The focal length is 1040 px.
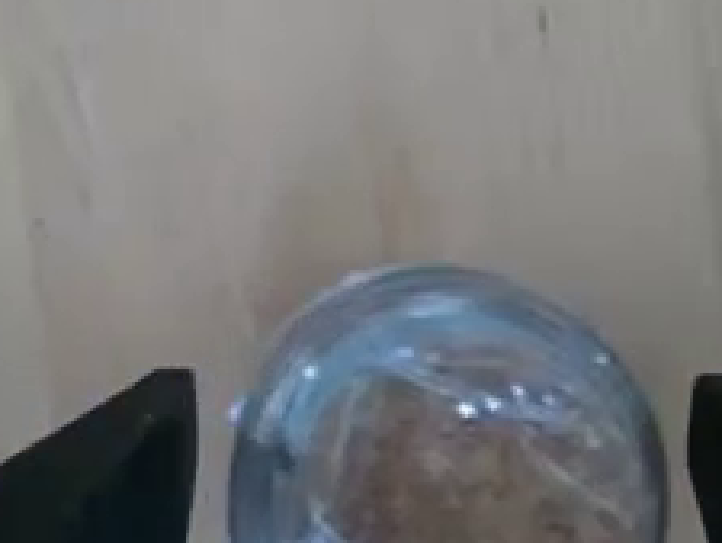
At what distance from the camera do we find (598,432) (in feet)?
0.306

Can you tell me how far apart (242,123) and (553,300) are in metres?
0.048

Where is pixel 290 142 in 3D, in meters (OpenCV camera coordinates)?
(-0.009, -0.017, 0.138)

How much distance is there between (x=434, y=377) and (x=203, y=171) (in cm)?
5.6

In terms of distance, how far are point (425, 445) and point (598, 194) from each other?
63mm

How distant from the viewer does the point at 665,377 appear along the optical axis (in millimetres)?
142

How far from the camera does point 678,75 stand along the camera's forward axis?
0.142 metres

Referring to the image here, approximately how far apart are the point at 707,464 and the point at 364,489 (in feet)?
0.120

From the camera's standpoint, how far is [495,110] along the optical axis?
140mm

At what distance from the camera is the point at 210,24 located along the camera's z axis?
13.7 cm

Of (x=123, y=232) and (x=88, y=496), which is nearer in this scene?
(x=88, y=496)

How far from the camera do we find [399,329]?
98mm

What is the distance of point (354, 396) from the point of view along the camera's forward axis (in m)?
0.093

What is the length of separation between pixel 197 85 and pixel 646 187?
0.204ft

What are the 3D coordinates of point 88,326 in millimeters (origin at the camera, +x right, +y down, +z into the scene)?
(-36, 7, 136)

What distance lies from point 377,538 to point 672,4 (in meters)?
0.089

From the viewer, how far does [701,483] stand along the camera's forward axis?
10.5cm

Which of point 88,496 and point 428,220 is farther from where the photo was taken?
point 428,220

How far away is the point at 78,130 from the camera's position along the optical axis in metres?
0.136

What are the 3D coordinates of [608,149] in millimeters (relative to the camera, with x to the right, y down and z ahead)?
(34, -17, 141)
